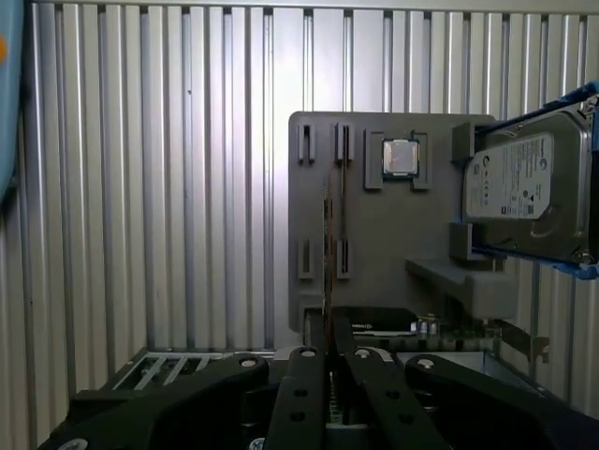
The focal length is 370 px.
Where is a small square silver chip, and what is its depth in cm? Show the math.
Pixel: (401, 157)
Opposite edges: (401, 140), (401, 176)
Size in the image = 176 - 140 = 36 px
Physical size: about 3.4 cm
Distance from the camera = focal length * physical size / size in the image = 370 * 3.4 / 36 = 34.9 cm
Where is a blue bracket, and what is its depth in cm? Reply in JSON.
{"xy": [581, 95], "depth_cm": 22.0}
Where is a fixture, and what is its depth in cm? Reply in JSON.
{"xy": [393, 233], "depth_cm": 35.9}
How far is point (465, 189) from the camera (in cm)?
34.6
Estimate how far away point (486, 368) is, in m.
0.360
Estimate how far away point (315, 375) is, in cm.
10.7
